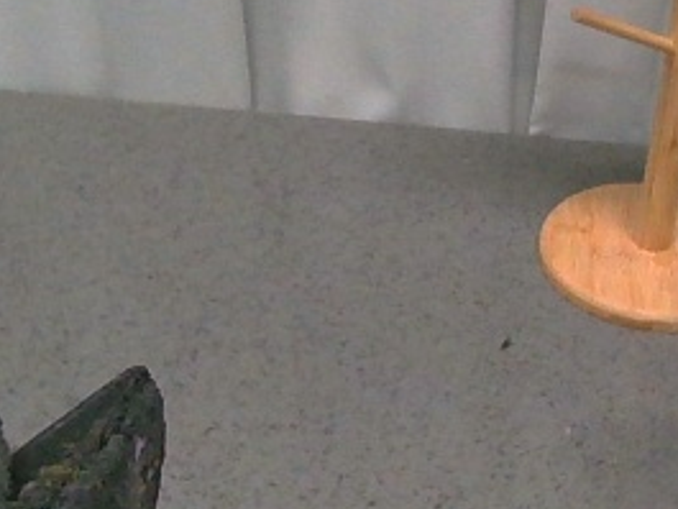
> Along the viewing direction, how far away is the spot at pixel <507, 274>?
Around 22.7 inches
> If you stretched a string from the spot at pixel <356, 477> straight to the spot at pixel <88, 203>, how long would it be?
Around 10.9 inches
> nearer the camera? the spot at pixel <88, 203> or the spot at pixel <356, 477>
The spot at pixel <356, 477>
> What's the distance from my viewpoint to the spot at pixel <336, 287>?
Around 22.5 inches
